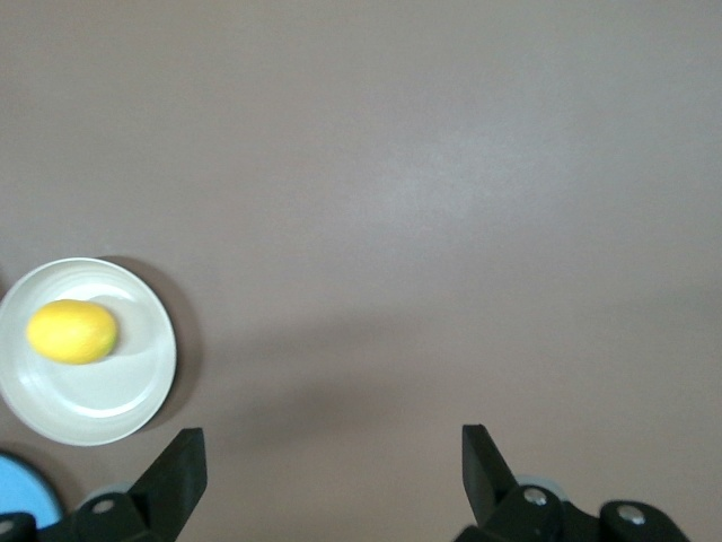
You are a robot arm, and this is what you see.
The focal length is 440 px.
to reach the lemon @ (71, 332) do the jaws go right? Return a boolean.
false
Robot self-check: advance 16 cm in gripper direction; still short of the lemon @ (71, 332)? Return a boolean.
true
